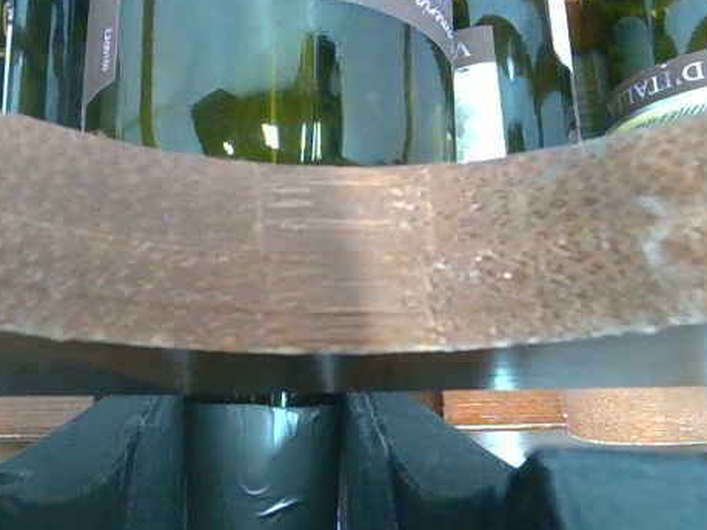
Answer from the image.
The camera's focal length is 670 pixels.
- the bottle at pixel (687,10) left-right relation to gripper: Right.
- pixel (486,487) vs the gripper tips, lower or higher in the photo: Lower.
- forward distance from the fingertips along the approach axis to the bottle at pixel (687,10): 0.172 m.
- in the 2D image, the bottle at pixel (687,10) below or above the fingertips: Above.
